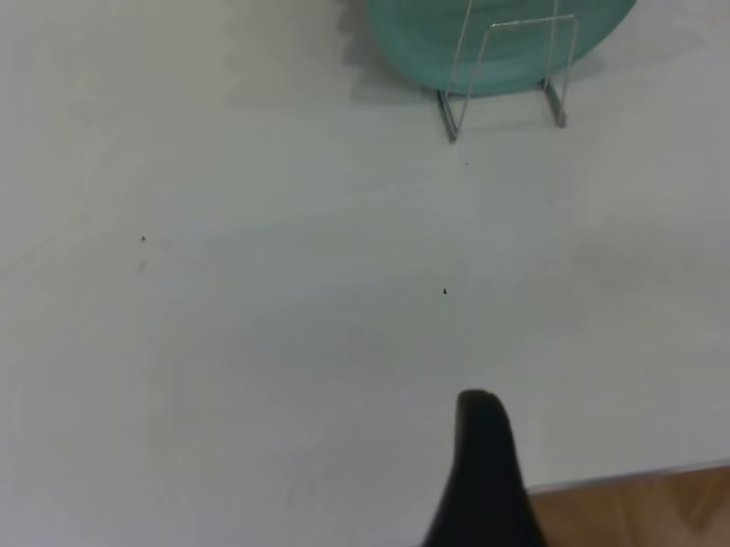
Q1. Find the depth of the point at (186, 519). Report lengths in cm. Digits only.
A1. 41.0

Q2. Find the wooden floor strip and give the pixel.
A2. (639, 513)

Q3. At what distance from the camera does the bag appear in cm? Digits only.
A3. not visible

